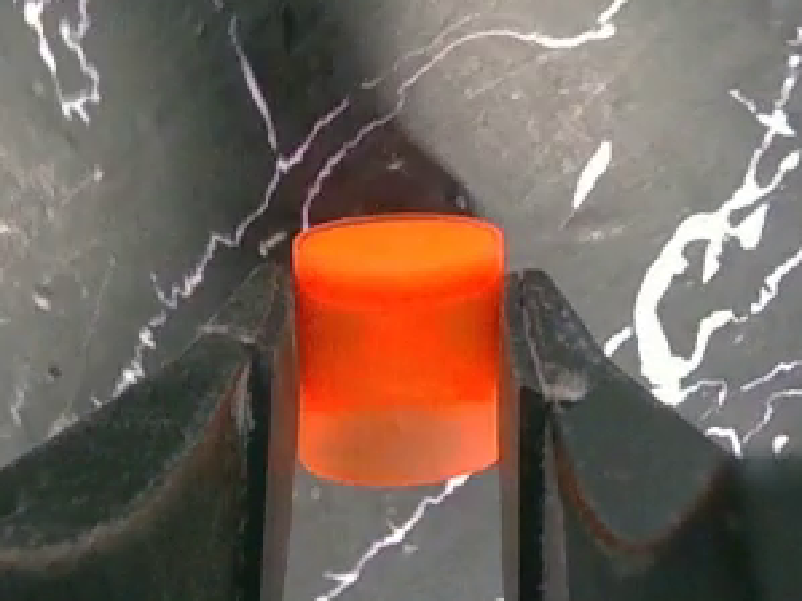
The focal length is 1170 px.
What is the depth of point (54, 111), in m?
0.15
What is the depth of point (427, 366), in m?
0.14
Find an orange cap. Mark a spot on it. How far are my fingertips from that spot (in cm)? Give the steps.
Where the fingertips would meet: at (401, 292), depth ≈ 14.9 cm
Orange cap: at (401, 269), depth ≈ 13.8 cm
Ahead = object depth - fingertip depth = 13.8 - 14.9 = -1.1 cm
Right of the fingertips ≈ 0.1 cm
Down from the fingertips ≈ -0.4 cm
Straight-line distance = sqrt(ahead^2 + right^2 + down^2) = sqrt((-1.1)^2 + 0.1^2 + (-0.4)^2) = 1.2 cm
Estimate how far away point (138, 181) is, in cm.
15.7
